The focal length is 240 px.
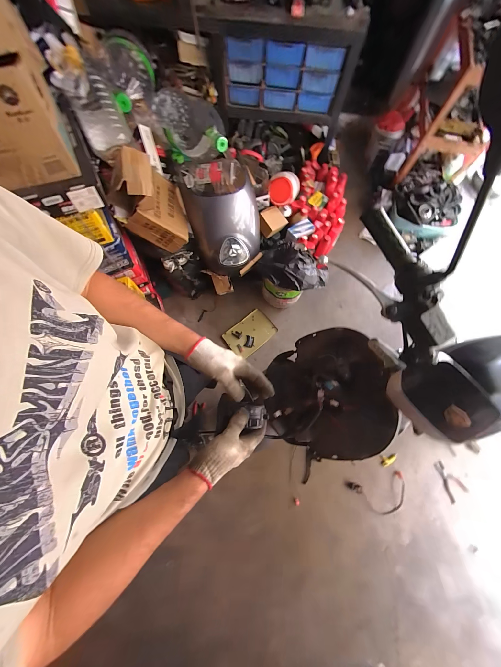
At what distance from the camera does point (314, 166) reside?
1.793m

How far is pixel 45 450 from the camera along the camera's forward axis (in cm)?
20.0

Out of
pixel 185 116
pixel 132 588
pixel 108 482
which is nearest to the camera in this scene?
pixel 108 482

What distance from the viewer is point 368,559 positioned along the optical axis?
49.11 inches

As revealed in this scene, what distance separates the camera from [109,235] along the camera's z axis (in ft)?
3.286

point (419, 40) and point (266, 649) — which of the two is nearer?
point (266, 649)

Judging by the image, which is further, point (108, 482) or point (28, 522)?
point (108, 482)

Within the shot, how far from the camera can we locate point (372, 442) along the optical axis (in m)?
0.547

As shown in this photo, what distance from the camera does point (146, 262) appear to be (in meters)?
1.341

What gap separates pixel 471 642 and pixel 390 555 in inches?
25.96

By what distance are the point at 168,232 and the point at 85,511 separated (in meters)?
1.190

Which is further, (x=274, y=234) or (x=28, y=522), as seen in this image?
(x=274, y=234)

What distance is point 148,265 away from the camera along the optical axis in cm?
135.8

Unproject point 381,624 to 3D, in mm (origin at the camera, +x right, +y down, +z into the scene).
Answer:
(650, 1449, 1194)

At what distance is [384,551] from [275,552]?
57.5cm

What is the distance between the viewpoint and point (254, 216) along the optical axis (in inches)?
61.93

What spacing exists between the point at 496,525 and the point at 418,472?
594mm

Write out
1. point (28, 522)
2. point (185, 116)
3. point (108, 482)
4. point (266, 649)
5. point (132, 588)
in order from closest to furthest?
point (28, 522), point (108, 482), point (266, 649), point (132, 588), point (185, 116)

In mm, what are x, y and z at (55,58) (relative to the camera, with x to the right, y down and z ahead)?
(-736, -1039, 903)

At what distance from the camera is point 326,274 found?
136.7cm

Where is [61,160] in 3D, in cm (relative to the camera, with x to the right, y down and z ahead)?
(-56.9, -52.0, 72.1)

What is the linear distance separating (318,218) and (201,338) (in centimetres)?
151.0

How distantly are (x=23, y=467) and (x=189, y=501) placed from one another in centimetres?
24.7
